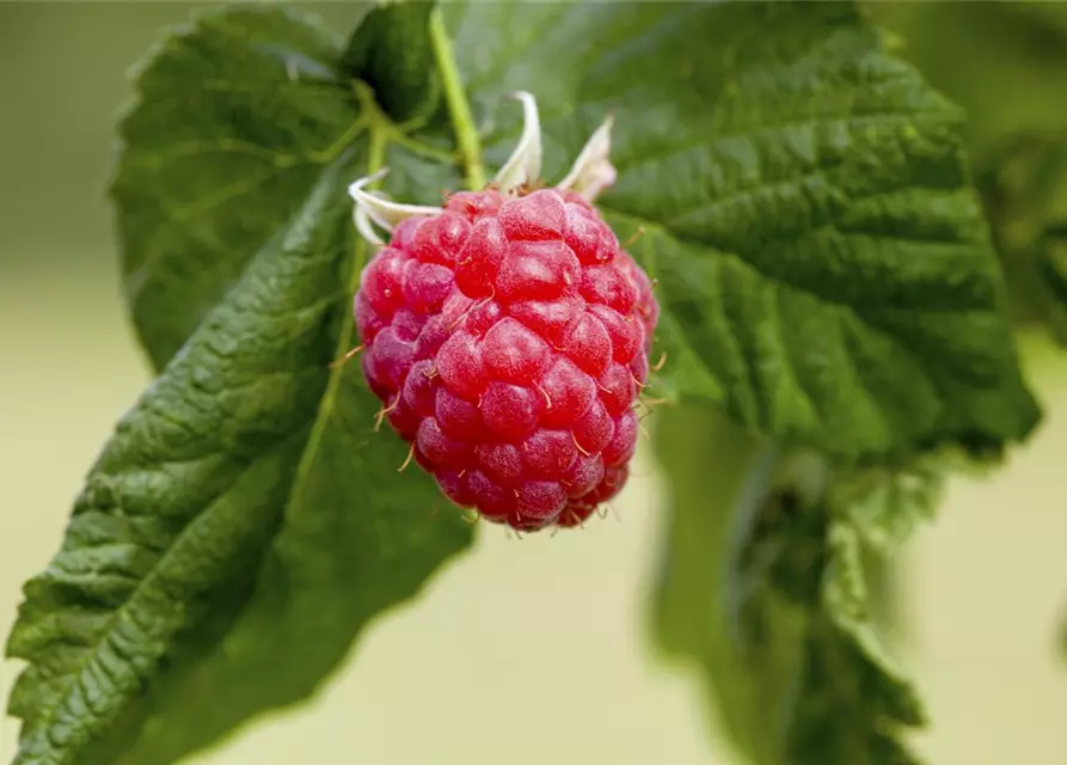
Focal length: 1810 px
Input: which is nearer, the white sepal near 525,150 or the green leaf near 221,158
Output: The white sepal is closest.
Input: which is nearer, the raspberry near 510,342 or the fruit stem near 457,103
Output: The raspberry is closest.
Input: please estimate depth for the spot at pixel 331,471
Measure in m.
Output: Close to 0.134 m.
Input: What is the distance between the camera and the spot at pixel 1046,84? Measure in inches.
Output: Around 6.9 in.
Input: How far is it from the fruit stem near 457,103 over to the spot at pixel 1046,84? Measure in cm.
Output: 6.9 cm
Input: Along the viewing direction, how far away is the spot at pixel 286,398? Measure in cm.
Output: The camera is 12.8 cm from the spot at pixel 286,398.
